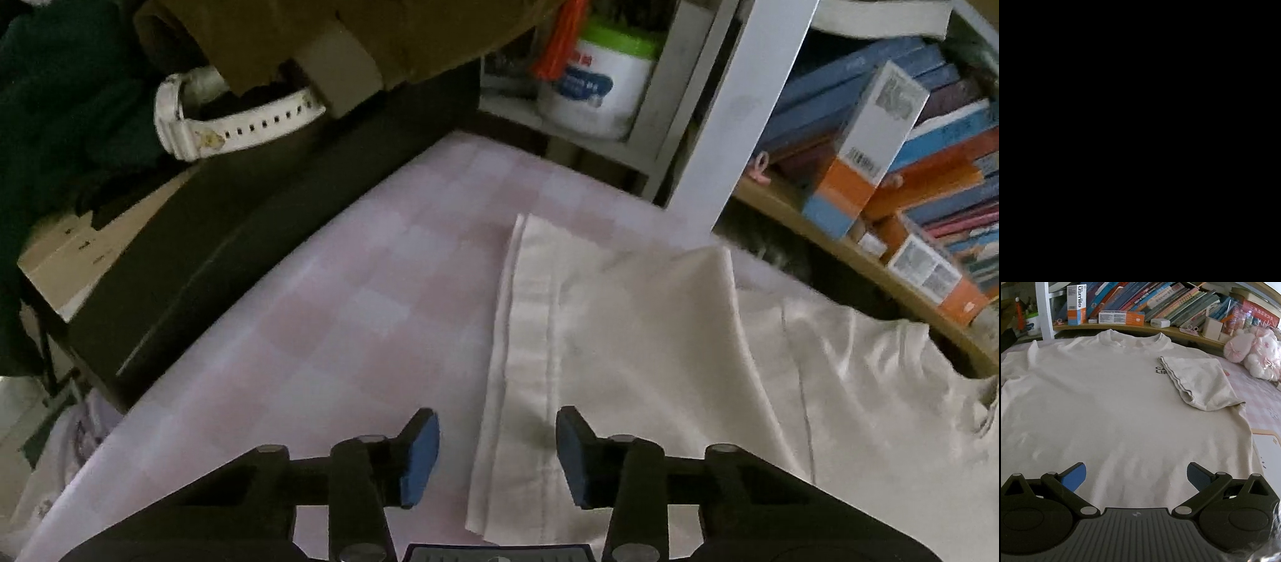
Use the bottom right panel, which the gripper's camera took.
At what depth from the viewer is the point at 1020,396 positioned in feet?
0.806

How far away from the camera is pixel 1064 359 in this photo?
0.339 m

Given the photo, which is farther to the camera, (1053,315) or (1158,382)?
(1053,315)

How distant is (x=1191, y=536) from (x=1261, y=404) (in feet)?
1.322

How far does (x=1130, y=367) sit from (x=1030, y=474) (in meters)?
0.273

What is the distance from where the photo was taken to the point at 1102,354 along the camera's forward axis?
1.170 ft

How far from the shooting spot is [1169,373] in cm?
32.4

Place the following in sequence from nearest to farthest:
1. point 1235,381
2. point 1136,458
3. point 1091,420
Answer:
point 1136,458
point 1091,420
point 1235,381

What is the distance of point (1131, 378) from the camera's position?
304 millimetres

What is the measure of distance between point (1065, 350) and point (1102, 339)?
108mm

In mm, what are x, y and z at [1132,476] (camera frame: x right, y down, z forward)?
(-10, 62, 178)

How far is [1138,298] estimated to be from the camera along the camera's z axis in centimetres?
40.7

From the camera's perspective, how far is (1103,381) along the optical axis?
0.290 metres

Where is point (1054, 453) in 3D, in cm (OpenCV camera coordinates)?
(-11.1, 4.0, 18.3)

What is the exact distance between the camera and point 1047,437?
0.647 ft

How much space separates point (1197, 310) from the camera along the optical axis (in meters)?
0.423

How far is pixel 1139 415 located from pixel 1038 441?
155mm

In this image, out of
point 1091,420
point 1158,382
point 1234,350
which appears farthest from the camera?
point 1234,350

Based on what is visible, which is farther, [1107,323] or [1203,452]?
[1107,323]

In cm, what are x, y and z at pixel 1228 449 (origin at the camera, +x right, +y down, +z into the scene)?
(13.3, 4.0, 21.6)

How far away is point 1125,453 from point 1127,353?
265 mm

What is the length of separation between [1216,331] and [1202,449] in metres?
0.432

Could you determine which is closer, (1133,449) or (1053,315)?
(1133,449)
